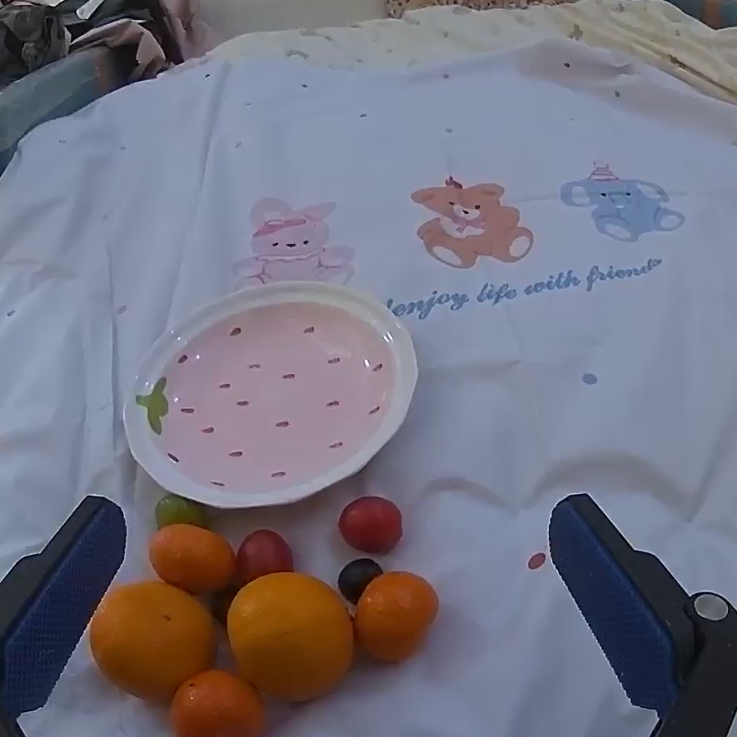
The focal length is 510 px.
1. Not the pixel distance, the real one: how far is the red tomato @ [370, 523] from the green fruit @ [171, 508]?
11.3 cm.
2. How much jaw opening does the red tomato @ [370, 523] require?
3.3 cm.
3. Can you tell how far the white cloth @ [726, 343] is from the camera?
29.9 cm.
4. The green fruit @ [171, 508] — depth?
27.4 cm.
